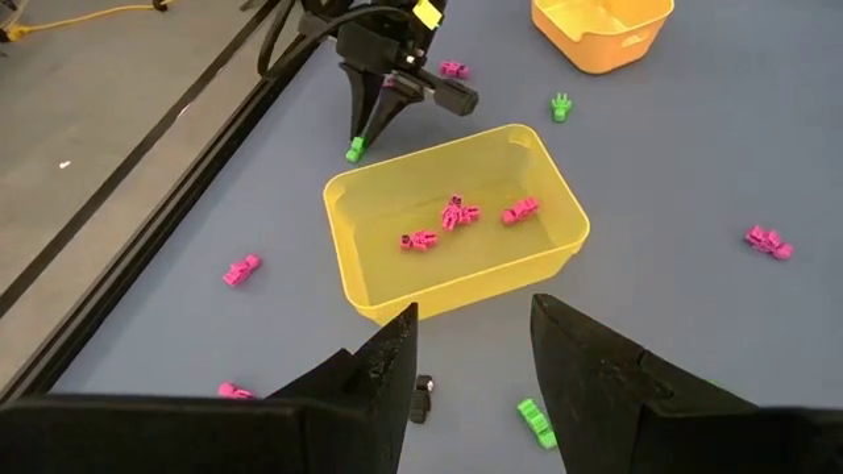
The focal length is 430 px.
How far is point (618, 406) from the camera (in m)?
0.06
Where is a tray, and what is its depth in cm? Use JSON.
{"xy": [453, 285], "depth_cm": 30.7}
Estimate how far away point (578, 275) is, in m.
0.36
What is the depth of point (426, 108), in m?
0.48
